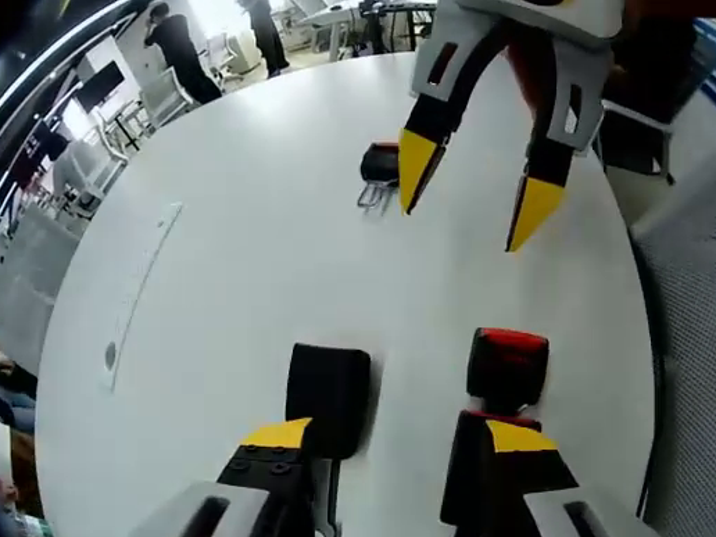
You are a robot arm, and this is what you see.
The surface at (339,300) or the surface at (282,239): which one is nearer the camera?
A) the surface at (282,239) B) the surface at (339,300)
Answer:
B)
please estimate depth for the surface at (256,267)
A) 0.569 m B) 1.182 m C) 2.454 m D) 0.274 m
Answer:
D)
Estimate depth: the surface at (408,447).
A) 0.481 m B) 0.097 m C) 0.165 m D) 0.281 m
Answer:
C)
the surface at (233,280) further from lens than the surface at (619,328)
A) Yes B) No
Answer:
A)
